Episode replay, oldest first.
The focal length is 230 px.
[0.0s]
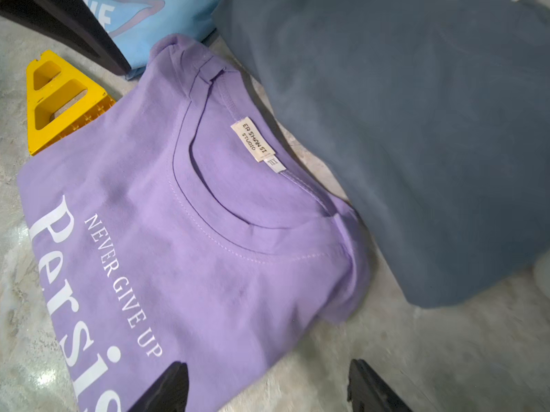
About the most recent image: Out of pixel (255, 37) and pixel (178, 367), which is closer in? Pixel (178, 367) is the nearer one.
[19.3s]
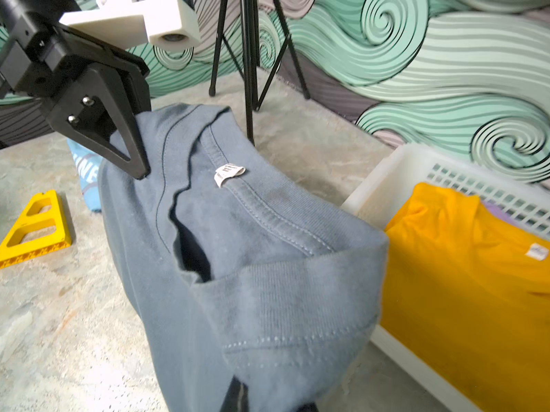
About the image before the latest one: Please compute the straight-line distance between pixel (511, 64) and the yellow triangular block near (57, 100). roughly 385 mm
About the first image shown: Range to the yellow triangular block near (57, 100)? Looks like 230 mm.
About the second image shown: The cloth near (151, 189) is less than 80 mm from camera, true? Nope
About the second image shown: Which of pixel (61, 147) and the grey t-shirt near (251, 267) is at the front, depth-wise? The grey t-shirt near (251, 267), by the look of it.
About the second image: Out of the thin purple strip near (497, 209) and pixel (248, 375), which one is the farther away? It would be the thin purple strip near (497, 209).
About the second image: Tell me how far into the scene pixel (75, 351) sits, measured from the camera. Maybe 272 mm.
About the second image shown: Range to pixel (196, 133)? The camera is 161 mm from pixel (196, 133).
